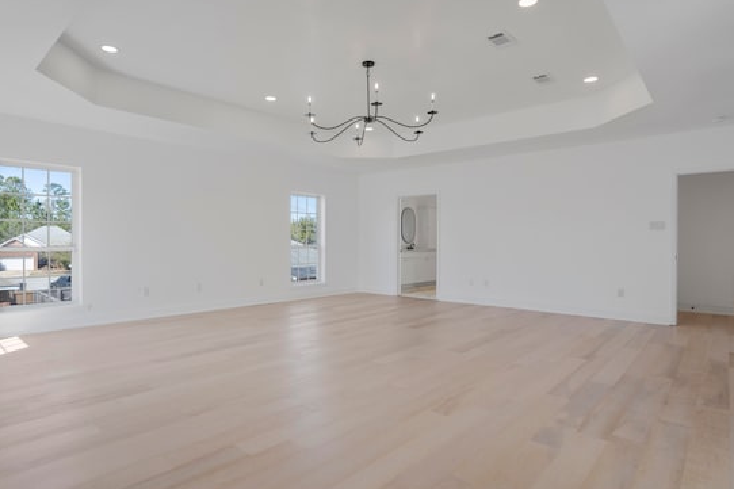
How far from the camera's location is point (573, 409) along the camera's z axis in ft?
9.37

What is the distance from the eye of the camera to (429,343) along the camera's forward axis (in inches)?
181

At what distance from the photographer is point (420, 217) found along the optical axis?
10.8 meters

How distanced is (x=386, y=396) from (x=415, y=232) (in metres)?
7.73

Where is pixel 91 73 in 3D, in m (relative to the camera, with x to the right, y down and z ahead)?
(-2.83, -1.75, 4.32)

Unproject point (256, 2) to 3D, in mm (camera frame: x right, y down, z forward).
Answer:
(-819, -1787, 3178)

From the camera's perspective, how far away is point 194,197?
6434 millimetres

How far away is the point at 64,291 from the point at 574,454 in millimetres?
5825

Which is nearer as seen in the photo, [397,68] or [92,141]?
[397,68]

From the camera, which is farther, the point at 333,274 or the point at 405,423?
the point at 333,274

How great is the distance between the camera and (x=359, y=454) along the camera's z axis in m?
2.19

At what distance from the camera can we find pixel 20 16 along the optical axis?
275 cm

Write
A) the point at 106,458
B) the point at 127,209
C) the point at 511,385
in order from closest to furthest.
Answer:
the point at 106,458, the point at 511,385, the point at 127,209

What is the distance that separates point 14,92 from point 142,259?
249 cm

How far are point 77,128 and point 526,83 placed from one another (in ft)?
17.8

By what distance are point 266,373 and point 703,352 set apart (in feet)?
13.8

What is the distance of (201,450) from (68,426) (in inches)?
36.7

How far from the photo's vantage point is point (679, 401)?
3047 mm

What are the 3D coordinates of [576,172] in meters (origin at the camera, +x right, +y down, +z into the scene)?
(3.06, -1.05, 6.57)

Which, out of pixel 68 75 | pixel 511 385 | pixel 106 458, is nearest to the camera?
pixel 106 458

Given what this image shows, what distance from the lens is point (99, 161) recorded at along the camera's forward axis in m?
5.45

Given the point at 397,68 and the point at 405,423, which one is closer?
the point at 405,423

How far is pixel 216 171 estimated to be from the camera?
22.0ft
